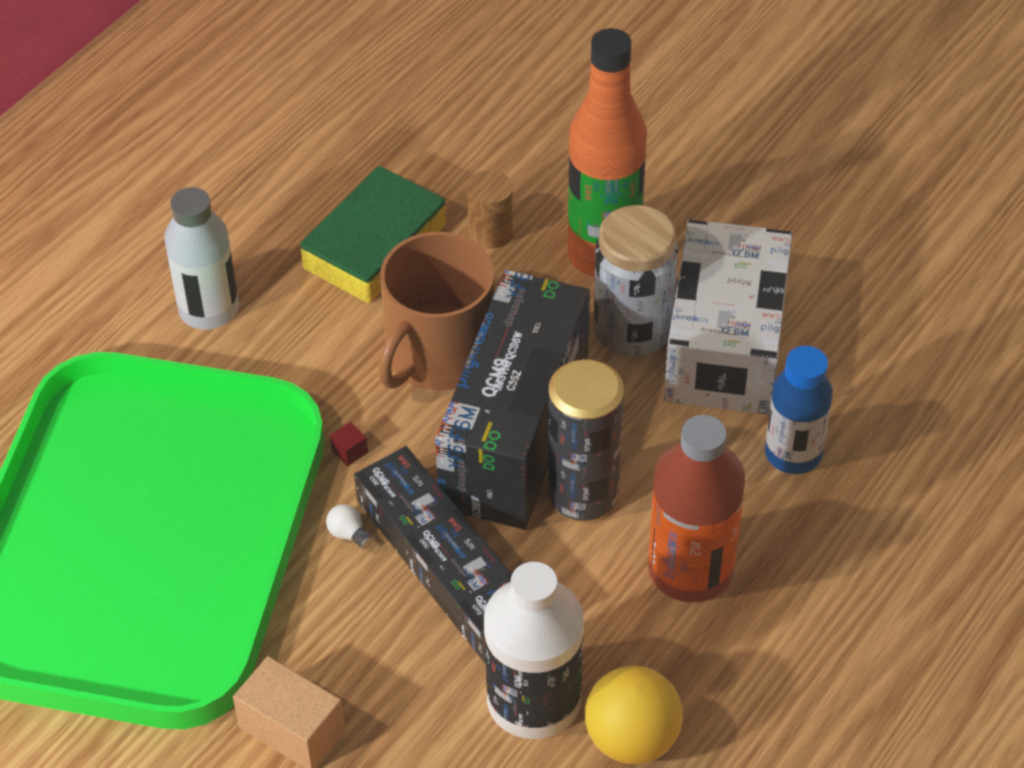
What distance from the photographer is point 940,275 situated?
6.000ft

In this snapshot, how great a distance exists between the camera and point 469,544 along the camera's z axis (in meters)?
1.624

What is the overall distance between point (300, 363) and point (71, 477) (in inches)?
7.92

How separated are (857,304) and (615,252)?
235 millimetres

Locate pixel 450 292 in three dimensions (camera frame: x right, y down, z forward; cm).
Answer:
(-4.9, -7.3, 179.4)

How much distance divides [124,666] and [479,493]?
28.4 centimetres

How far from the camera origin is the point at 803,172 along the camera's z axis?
1902 millimetres

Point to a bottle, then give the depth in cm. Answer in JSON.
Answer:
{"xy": [200, 261], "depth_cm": 173.7}

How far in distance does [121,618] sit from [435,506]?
241 mm

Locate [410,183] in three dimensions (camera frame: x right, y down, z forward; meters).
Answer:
(-0.084, -0.165, 1.855)

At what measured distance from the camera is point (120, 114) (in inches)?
76.87

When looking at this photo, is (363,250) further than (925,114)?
No

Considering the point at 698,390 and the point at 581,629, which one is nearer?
the point at 581,629

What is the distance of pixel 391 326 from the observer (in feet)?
5.669

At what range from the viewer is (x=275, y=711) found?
1531mm

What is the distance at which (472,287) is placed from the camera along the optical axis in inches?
69.95

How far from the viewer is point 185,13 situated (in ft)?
6.667

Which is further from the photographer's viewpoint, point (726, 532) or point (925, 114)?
point (925, 114)
